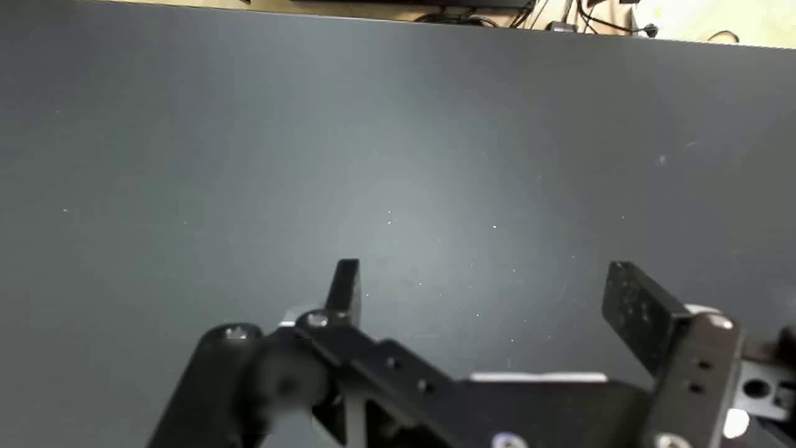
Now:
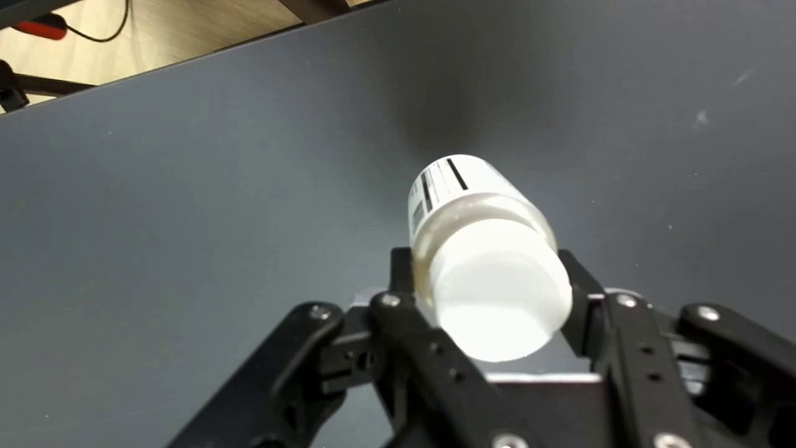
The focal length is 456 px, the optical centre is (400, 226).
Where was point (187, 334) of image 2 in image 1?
[306, 194]
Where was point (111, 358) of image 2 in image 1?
[248, 195]
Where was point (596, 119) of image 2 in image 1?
[606, 140]
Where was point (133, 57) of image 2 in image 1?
out of view
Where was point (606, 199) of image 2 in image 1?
[594, 189]
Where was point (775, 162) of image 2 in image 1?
[692, 197]
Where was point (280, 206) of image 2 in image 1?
[399, 131]
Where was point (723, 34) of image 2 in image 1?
[691, 114]
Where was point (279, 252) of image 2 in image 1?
[387, 160]
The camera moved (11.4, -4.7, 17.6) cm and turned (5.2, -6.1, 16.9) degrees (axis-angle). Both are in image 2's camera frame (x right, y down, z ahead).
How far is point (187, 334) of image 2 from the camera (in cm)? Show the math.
In image 1: (306, 194)
Lens distortion: small
With the camera's turn undone = (306, 194) rotated by (-5.2, 6.1, -16.9) degrees = (356, 256)
Disparity in x = 356 − 187 = 169 px
Pixels from centre = 356 − 400 = -44 px
Depth = (focal length × move right − pixels from centre × move ahead) ÷ disparity = (456 × 11.4 − (-44) × 17.6) ÷ 169 = (5198.4 − (-774.4)) ÷ 169 = 5972.8 ÷ 169 = 35.3 cm
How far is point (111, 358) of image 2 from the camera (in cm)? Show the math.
In image 1: (248, 195)
Lens distortion: small
With the camera's turn undone = (248, 195) rotated by (-5.2, 6.1, -16.9) degrees = (303, 273)
Disparity in x = 303 − 111 = 192 px
Pixels from centre = 303 − 400 = -97 px
Depth = (focal length × move right − pixels from centre × move ahead) ÷ disparity = (456 × 11.4 − (-97) × 17.6) ÷ 192 = (5198.4 − (-1707.2)) ÷ 192 = 6905.6 ÷ 192 = 36.0 cm
